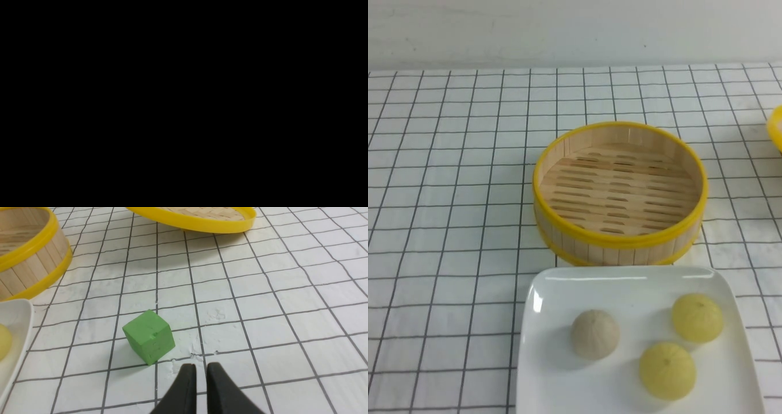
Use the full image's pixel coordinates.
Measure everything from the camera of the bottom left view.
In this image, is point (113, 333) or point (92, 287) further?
point (92, 287)

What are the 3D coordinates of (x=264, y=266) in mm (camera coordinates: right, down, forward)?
(104, -68, 363)

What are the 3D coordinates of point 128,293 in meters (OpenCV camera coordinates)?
(-0.083, -0.030, 0.358)

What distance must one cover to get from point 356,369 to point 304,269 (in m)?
0.157

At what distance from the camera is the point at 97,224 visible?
0.530m

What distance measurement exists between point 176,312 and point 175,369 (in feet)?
0.274

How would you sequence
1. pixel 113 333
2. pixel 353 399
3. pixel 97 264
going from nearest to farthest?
pixel 353 399 < pixel 113 333 < pixel 97 264

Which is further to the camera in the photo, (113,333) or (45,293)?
(45,293)

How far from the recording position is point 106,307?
34.0 cm

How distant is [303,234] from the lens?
1.343 ft

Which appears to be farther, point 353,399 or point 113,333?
point 113,333

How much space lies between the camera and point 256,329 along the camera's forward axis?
284 mm

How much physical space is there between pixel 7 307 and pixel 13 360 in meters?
0.087

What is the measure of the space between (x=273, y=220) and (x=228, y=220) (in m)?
0.079

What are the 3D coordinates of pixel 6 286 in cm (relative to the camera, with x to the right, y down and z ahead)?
(-24.1, -3.7, 34.4)

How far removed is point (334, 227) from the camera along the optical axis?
0.413m

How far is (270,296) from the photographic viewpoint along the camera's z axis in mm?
318

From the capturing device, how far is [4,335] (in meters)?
0.284

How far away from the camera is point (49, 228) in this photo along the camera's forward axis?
37.9cm

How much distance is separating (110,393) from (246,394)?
0.127 m

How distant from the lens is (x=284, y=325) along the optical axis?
0.282m

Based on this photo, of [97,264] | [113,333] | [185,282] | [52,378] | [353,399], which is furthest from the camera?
[97,264]

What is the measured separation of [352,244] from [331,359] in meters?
0.217
